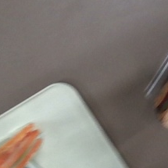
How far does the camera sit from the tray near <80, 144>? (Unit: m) about 0.528 meters
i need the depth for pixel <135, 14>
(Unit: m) about 0.462 meters
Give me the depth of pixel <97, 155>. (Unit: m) about 0.529 meters
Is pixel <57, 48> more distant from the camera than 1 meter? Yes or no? no
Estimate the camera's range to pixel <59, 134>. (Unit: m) about 0.530 meters
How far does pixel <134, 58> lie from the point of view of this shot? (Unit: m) about 0.479 meters
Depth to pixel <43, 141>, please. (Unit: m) about 0.538 meters
